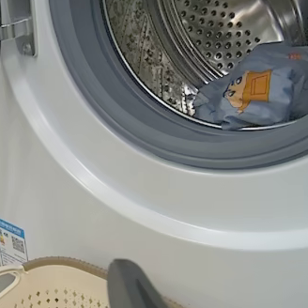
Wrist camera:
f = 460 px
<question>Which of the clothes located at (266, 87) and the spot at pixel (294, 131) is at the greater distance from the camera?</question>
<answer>the clothes located at (266, 87)</answer>
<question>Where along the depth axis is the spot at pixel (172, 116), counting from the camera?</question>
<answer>51.6cm</answer>
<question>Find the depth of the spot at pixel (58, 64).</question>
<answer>49.7cm</answer>
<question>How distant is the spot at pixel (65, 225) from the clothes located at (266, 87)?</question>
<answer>26.5cm</answer>
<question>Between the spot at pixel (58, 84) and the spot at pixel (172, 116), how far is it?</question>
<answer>12.5cm</answer>
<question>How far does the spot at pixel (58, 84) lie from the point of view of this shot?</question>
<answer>50.7cm</answer>
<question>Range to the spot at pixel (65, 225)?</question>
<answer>56.9cm</answer>
